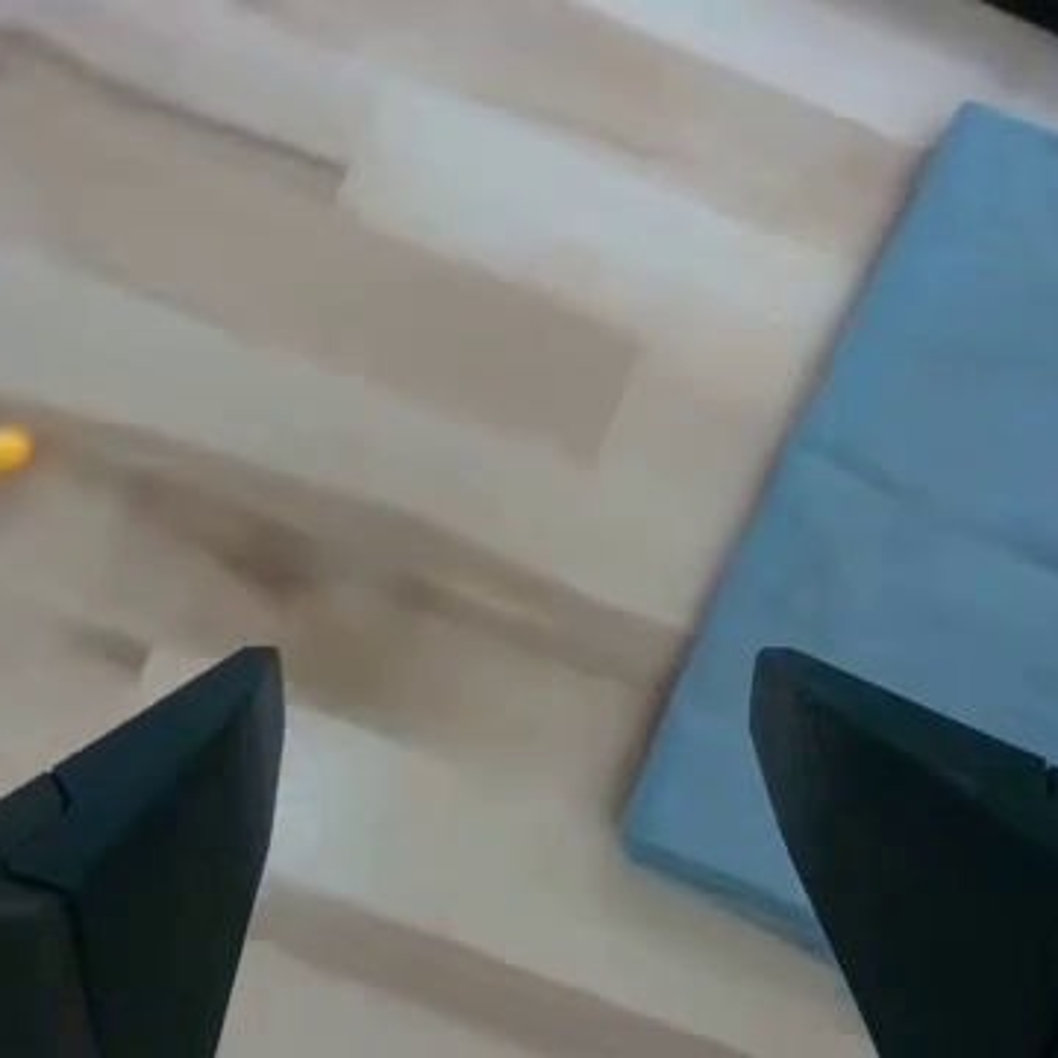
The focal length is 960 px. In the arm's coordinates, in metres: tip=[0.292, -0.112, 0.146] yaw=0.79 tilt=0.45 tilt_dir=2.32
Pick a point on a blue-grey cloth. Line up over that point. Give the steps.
Blue-grey cloth: at (971, 545)
Spot straight below the gripper: (484, 646)
Offset right in the image ≈ 0.137 m
Offset up in the image ≈ 0.029 m
Image right, in the arm's axes = (cos(yaw), sin(yaw)) = (cos(0.79), sin(0.79)) = (0.704, 0.710)
Image up, in the arm's axes = (-sin(yaw), cos(yaw)) = (-0.710, 0.704)
Move = offset right · image right + offset up · image up = 0.137 · (0.704, 0.710) + 0.029 · (-0.710, 0.704) = (0.076, 0.118) m
Goal = tip + move = (0.292, -0.112) + (0.076, 0.118) = (0.368, 0.006) m
Distance to move = √(0.076² + 0.118²) = 0.140 m
Lined up to begin with (within 0.02 m)? 0.140 ≥ 0.02, so no
